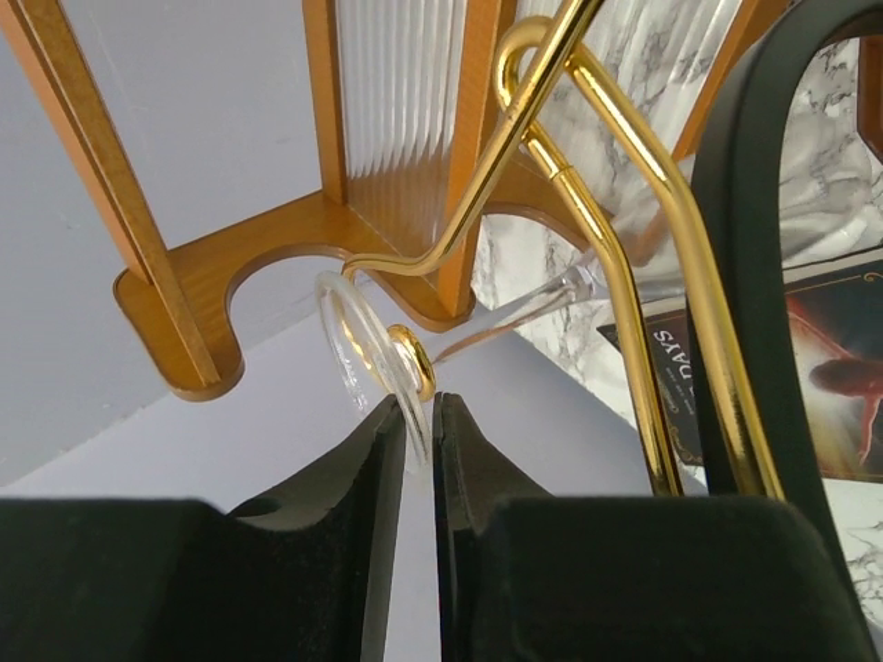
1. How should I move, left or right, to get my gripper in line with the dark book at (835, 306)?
right
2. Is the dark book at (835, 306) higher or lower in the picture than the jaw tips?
higher
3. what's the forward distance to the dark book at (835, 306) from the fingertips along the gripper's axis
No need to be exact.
11 centimeters
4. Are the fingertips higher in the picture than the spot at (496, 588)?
yes
